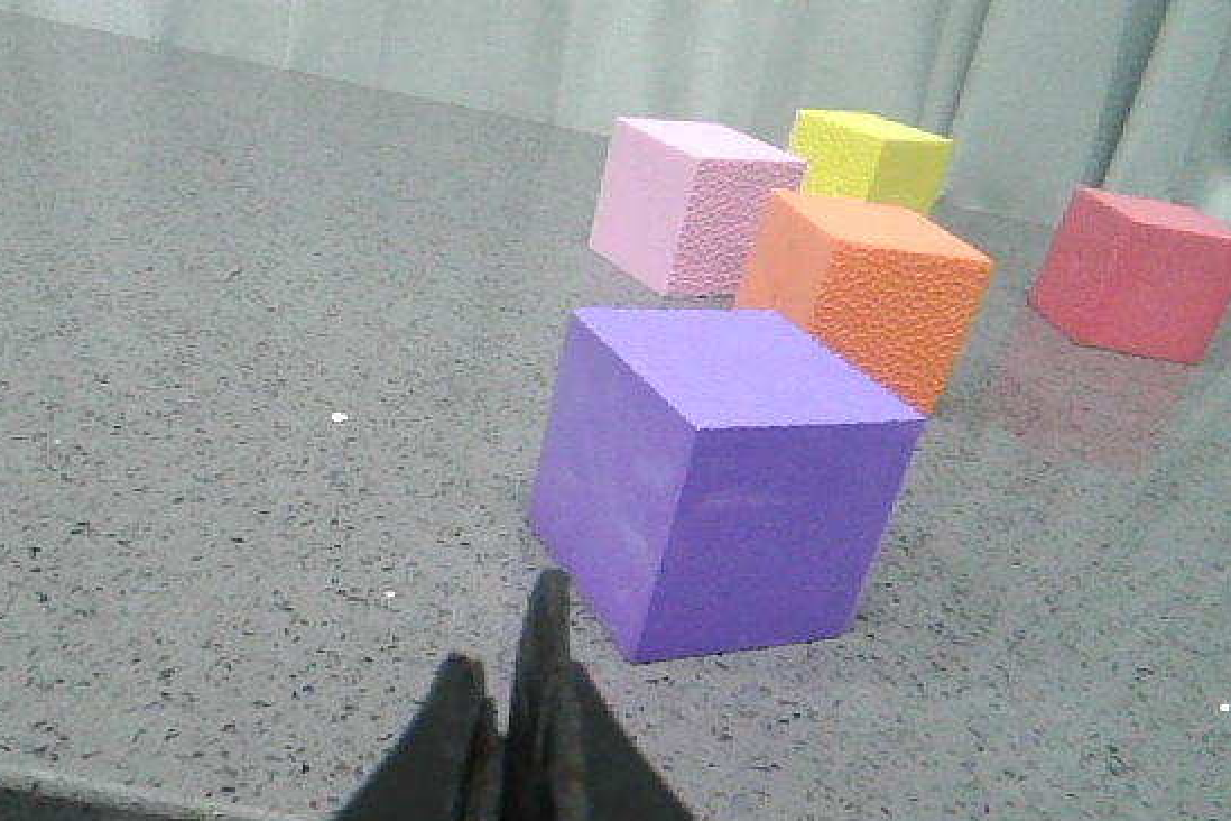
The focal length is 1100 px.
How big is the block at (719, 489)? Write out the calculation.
Physical span ~ 8.1 cm
Edges: (543, 453), (883, 524)
Span in the image = sqrt((883 - 543)**2 + (524 - 453)**2) = 347 px
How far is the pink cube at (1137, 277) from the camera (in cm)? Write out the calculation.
Physical span ~ 7.3 cm
Edges: (1122, 352), (1153, 200)
Span in the image = sqrt((1153 - 1122)**2 + (352 - 200)**2) = 155 px
Distance from the camera = focal length * physical span / span in the image = 1100 * 7.3 / 155 = 51.8 cm
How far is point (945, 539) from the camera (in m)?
0.322
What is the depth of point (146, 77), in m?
0.654
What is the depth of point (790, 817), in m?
0.210
